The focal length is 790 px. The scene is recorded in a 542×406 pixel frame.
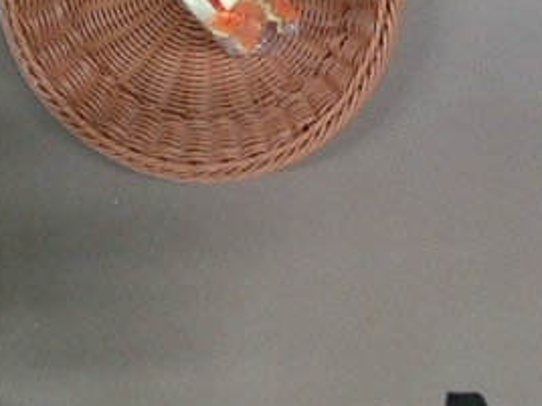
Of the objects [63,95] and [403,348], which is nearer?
[63,95]

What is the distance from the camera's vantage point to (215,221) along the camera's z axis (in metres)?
0.66

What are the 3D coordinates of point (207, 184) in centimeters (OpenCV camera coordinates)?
(-5.2, -1.6, 65.3)

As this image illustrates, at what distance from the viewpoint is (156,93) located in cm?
61.5

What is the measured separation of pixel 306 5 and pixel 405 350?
307 millimetres

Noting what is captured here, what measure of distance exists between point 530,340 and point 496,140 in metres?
0.18

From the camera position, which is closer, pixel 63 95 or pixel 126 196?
pixel 63 95

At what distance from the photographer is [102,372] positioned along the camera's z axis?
71.7cm

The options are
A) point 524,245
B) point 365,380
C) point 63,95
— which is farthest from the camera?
point 365,380

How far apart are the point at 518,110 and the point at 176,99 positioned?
0.890 ft

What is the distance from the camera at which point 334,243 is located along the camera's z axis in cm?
66.0

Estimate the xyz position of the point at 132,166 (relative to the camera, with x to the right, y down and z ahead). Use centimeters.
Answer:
(-10.3, -2.8, 59.7)

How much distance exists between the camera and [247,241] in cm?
66.6

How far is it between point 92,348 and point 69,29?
0.915 ft

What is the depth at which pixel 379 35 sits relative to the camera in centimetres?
55.2

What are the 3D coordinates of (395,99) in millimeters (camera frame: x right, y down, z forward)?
(99, -82, 617)

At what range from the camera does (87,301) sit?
0.70 m

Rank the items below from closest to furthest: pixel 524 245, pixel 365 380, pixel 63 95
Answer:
pixel 63 95
pixel 524 245
pixel 365 380

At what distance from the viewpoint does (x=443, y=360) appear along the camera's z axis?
27.06 inches

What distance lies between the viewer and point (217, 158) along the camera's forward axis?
600 mm

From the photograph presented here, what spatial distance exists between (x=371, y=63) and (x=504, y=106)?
0.13 m

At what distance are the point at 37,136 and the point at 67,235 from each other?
8.7cm

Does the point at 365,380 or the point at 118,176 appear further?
the point at 365,380
